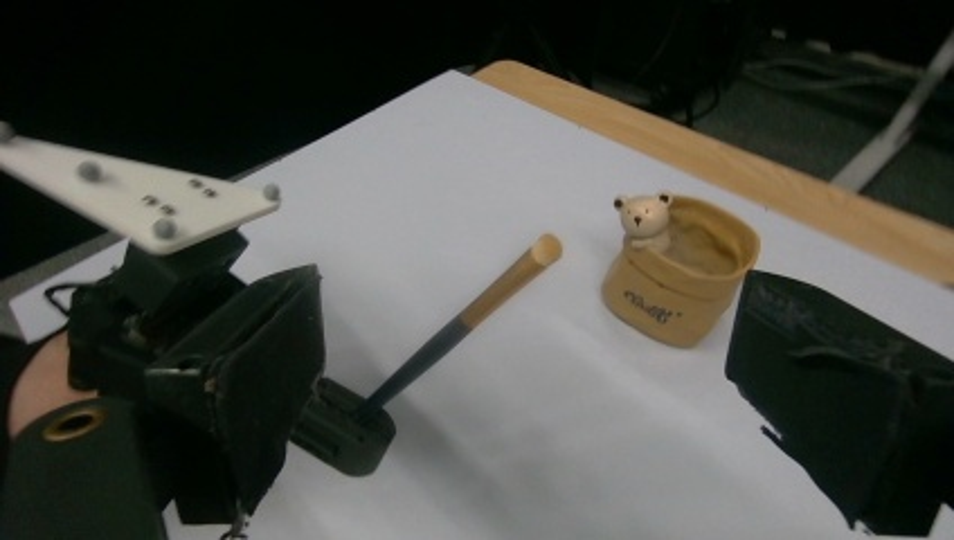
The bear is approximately 3cm in width.
